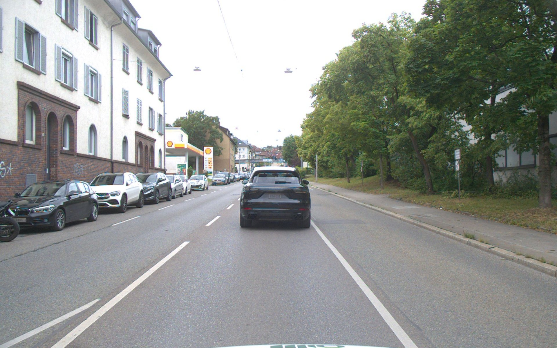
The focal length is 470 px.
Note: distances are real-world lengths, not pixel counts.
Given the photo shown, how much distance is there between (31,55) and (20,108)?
282cm

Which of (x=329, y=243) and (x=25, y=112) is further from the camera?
(x=25, y=112)

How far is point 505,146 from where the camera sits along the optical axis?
19053 mm

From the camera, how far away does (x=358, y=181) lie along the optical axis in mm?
44876

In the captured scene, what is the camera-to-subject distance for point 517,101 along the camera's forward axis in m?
13.5

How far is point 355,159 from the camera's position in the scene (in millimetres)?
55794

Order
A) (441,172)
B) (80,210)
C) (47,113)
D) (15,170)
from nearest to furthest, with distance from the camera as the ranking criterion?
(80,210), (15,170), (47,113), (441,172)

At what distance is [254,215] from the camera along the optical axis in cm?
1230

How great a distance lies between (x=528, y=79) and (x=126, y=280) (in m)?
10.2

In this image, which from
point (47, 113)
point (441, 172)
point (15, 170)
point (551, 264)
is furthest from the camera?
point (441, 172)

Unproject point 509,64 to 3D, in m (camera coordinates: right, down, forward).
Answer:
(5.63, -2.53, 11.66)

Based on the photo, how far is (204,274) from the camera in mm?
7105

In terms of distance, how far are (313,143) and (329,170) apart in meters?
16.6

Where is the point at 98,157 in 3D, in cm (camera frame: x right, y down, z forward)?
(-1091, -78, 2768)

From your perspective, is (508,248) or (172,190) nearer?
(508,248)

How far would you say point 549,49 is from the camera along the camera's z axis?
43.1ft

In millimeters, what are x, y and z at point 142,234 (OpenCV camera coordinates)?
(-3613, 1558, 12082)

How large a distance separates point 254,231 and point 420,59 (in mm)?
6688

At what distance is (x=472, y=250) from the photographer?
947 centimetres

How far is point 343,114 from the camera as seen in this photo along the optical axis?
3562cm

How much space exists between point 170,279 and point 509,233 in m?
8.00

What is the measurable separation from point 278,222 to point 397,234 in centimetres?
310

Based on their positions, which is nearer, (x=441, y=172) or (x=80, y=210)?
(x=80, y=210)
